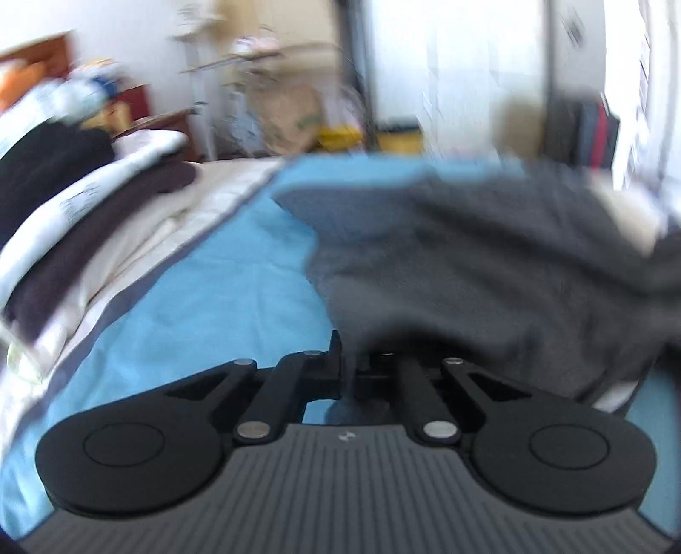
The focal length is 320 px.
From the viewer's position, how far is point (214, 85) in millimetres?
1621

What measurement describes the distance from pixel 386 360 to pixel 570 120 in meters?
1.22

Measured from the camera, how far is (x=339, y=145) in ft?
5.36

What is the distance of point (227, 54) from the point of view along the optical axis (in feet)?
5.09

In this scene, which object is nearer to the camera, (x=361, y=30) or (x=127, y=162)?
(x=127, y=162)

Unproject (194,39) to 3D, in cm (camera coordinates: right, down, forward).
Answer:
(-89.0, -133.2, 137.6)

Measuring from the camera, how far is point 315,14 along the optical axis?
1.36 m

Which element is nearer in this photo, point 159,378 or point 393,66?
point 159,378

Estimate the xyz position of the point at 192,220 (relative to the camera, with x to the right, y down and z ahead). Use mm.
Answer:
(-216, -62, 411)

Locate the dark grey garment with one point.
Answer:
[490,256]

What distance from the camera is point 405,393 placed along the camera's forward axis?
0.07 metres

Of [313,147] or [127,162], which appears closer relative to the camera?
[127,162]

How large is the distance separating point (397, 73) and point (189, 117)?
105.6 centimetres

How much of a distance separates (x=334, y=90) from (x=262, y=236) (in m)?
1.58

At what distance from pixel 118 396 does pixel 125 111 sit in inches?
47.39

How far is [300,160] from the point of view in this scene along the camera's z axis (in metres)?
0.56

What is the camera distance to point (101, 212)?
0.27 m

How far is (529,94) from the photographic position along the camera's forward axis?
1353 millimetres
